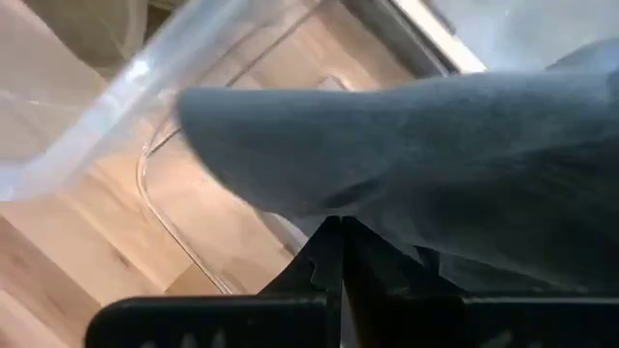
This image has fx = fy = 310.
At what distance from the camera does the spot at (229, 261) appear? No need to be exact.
10 inches
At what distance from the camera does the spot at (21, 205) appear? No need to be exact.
10 inches
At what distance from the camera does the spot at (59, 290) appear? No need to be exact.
10 inches
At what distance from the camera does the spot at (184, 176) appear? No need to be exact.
10 inches
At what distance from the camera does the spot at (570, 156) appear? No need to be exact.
3 inches
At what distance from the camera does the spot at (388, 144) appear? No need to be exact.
3 inches
